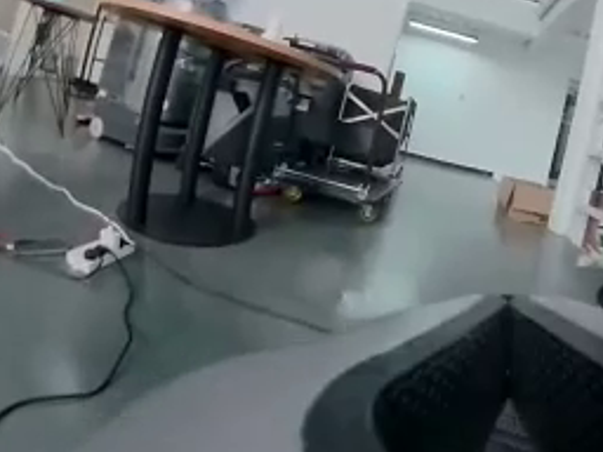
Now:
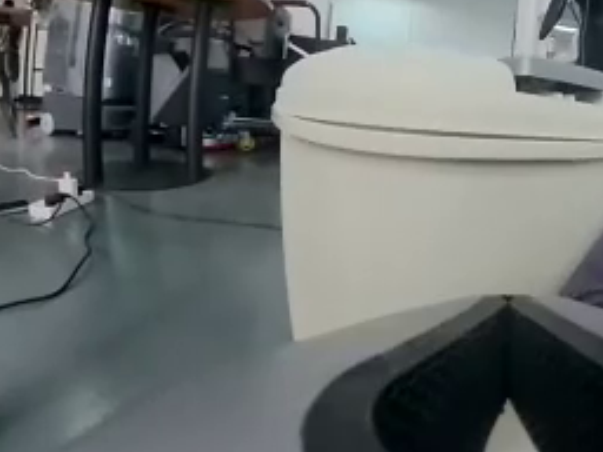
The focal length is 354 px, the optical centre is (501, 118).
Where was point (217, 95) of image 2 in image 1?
[273, 143]
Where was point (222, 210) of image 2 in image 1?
[264, 293]
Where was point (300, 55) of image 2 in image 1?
[359, 108]
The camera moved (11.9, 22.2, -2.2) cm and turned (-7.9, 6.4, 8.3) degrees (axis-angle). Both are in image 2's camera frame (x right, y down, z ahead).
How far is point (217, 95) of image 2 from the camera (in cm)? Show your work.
In image 1: (273, 143)
Lens distortion: too large to triangulate
Depth by eye ~ 163.0 cm
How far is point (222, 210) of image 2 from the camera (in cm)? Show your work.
In image 1: (264, 293)
Lens distortion: too large to triangulate
Depth by eye ~ 89.8 cm
